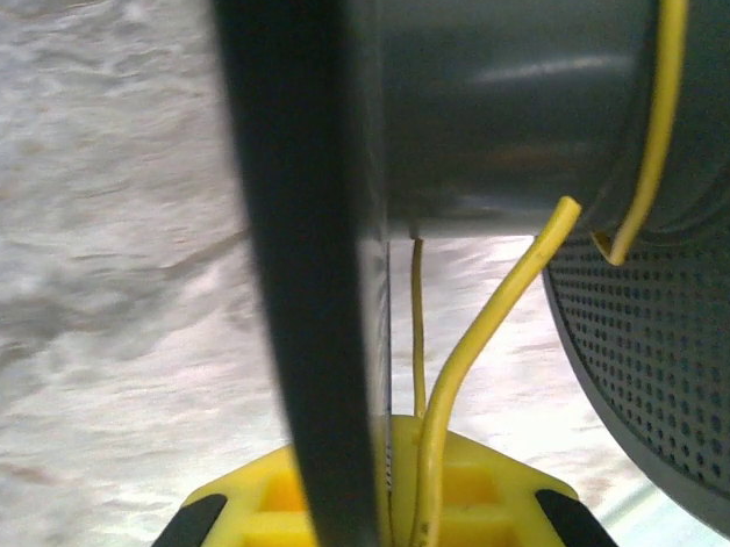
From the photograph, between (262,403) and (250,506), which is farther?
(262,403)

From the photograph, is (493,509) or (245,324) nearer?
(493,509)

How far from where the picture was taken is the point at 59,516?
1.091 ft

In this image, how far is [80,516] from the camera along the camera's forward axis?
33.3 centimetres

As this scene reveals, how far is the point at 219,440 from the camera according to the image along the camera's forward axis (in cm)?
34.0

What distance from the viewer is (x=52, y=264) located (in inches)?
13.92

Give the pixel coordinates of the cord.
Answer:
(480,331)

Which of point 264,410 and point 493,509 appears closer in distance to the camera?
point 493,509

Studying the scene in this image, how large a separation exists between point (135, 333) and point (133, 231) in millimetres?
80

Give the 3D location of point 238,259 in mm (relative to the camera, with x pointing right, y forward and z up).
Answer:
(-98, 356, 11)

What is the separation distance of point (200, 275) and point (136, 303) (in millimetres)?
53

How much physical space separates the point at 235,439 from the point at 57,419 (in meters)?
0.134

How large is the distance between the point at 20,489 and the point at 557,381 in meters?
0.409

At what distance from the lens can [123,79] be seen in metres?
0.372

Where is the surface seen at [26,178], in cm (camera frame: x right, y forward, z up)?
(-26.9, 36.1, 7.6)

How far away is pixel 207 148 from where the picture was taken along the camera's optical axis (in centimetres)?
36.6

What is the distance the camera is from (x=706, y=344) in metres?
0.096

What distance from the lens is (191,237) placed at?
0.357 meters
